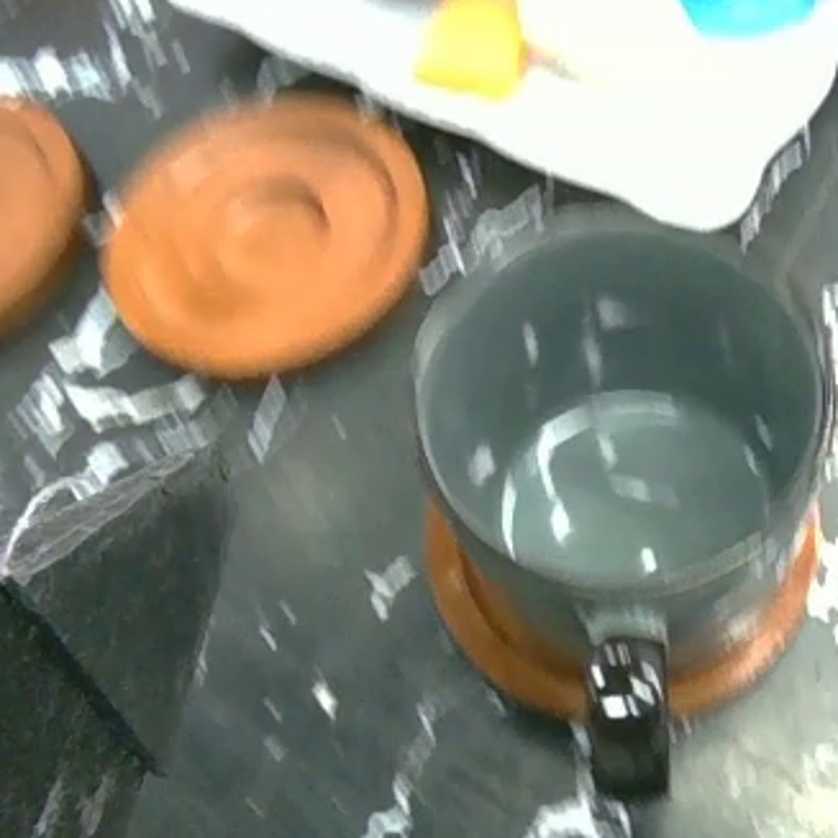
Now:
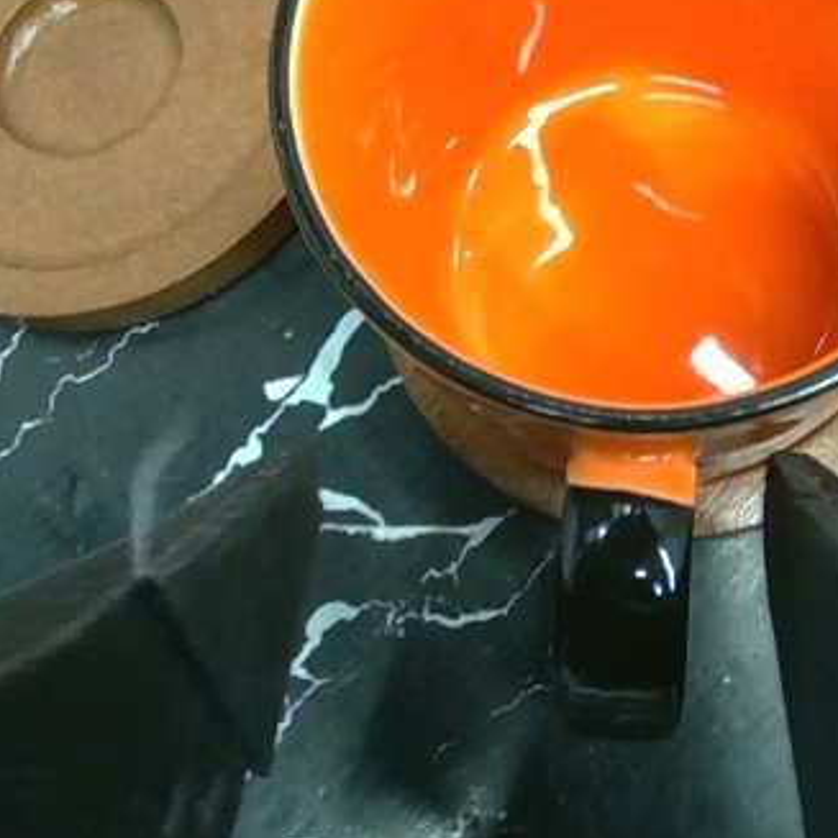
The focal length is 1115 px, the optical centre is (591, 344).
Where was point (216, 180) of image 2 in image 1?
[12, 254]
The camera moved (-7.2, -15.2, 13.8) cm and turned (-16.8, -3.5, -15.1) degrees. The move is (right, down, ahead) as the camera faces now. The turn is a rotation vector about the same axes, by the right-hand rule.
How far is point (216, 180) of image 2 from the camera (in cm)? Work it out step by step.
Same point in image 1: (12, 254)
Lens distortion: small
Corrected for the turn = (12, 254) rotated by (16.8, 3.5, 15.1) degrees = (138, -235)
Disparity in y = -235 - 180 = -415 px
Pixels from centre = -235 - 344 = -579 px
Depth = (focal length · move down - pixels from centre · move ahead) / disparity = (1115 · (-15.2) - (-579) · 13.8) / (-415) = (-16948 - (-7990.2)) / (-415) = -8957.8 / (-415) = 21.6 cm
